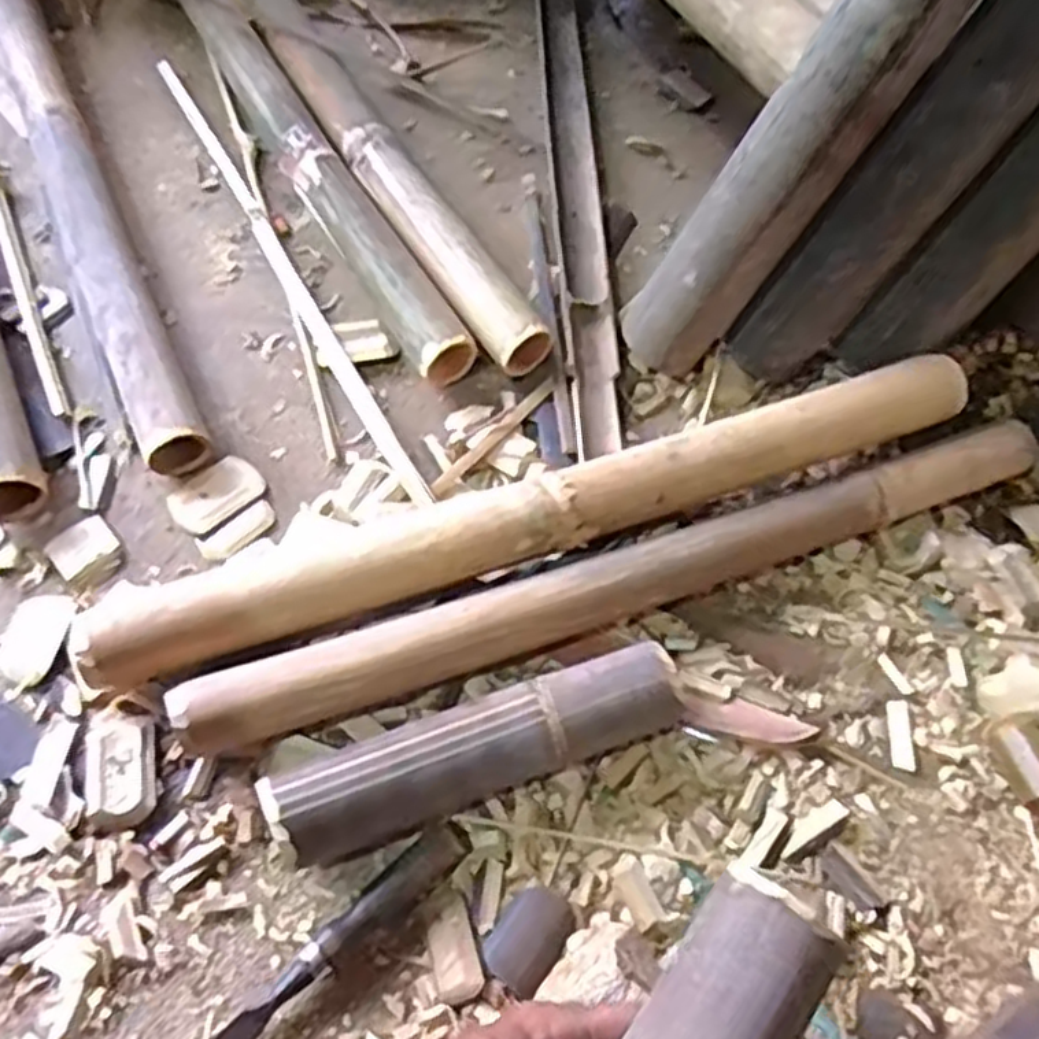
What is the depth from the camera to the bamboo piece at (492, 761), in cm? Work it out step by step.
Edges: (271, 831), (675, 677)
Real size parallel to the image plane ≈ 27.3 cm
Size in pixels = sqrt((675 - 271)^2 + (831 - 677)^2) = 432 px
Focal length ≈ 920 px
Depth = focal length * real size / size in pixels = 920 * 27.3 / 432 = 58.1 cm
